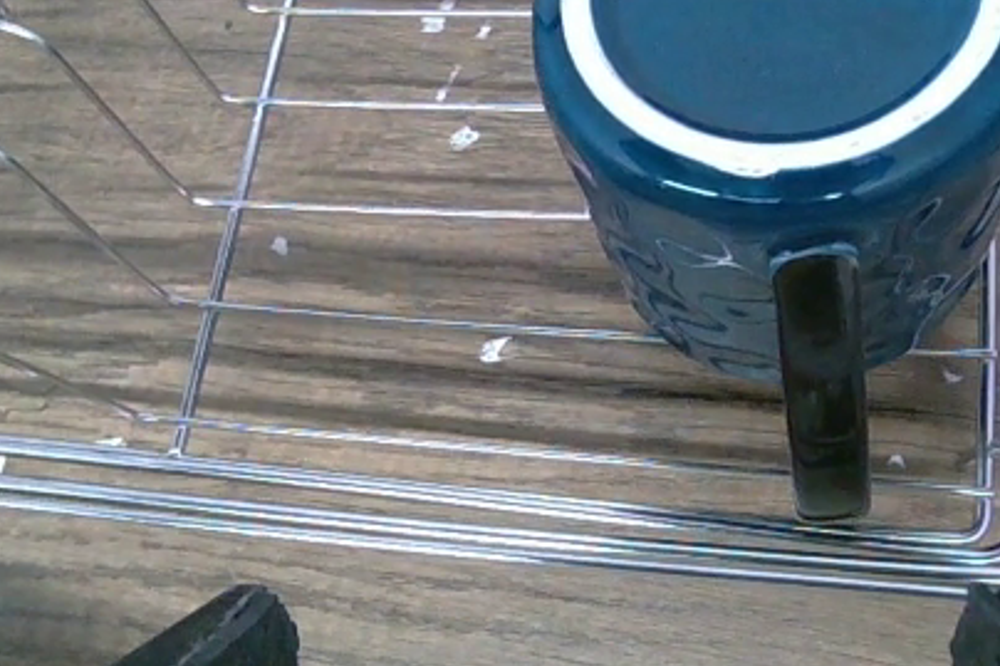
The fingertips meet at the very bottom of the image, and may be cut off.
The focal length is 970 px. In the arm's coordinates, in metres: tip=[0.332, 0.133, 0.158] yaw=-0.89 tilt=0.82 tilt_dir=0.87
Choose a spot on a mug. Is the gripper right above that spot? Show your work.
Mug: pixel (788, 77)
Where the gripper would land: (745, 656)
Gap right in the image ≈ 0.020 m
Gap up in the image ≈ 0.082 m
Image right, in the arm's axes = (cos(yaw), sin(yaw)) = (cos(-0.89), sin(-0.89)) = (0.629, -0.777)
Image up, in the arm's axes = (-sin(yaw), cos(yaw)) = (0.777, 0.629)
Move = gap right × image right + gap up × image up = 0.020 × (0.629, -0.777) + 0.082 × (0.777, 0.629) = (0.076, 0.036) m
Target = tip + move = (0.332, 0.133) + (0.076, 0.036) = (0.408, 0.169) m
Length of the move = √(0.076² + 0.036²) = 0.084 m
Lined up (within 0.02 m)? 0.084 ≥ 0.02, so no
